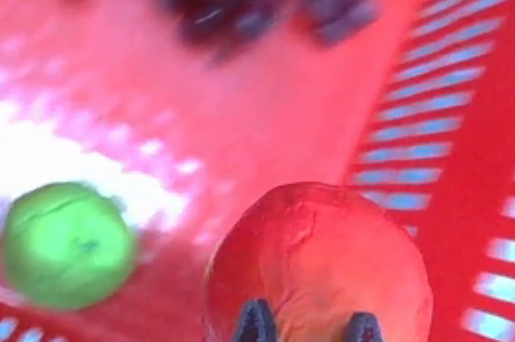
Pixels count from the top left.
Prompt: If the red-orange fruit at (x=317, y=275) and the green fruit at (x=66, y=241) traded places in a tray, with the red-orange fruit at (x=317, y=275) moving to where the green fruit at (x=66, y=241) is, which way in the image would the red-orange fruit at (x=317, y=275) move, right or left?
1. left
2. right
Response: 1

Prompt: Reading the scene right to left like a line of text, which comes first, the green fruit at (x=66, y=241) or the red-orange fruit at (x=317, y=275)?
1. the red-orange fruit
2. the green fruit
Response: 1

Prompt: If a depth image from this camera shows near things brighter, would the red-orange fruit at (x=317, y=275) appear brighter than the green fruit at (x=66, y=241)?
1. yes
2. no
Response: 1

